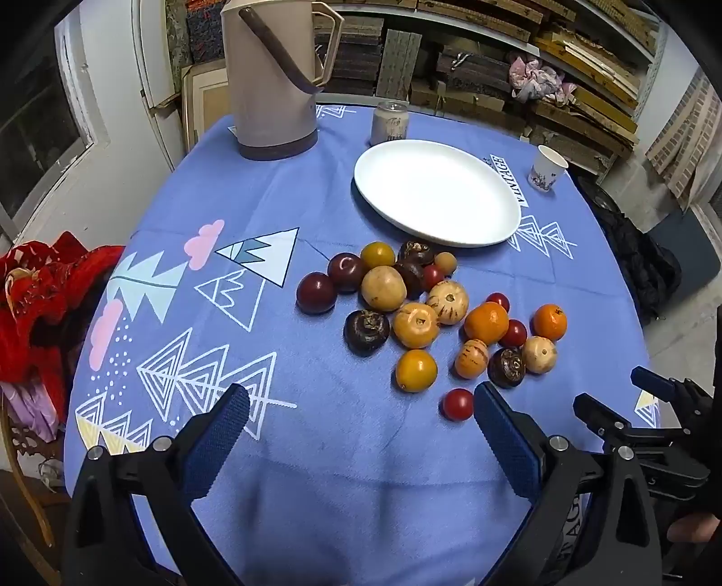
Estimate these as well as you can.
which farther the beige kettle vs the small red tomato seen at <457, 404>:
The beige kettle
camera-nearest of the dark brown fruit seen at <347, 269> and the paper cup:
The dark brown fruit
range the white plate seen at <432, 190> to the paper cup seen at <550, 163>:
26.8 cm
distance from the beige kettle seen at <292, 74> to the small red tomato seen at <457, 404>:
46.5 cm
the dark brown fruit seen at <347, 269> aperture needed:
3.8 cm
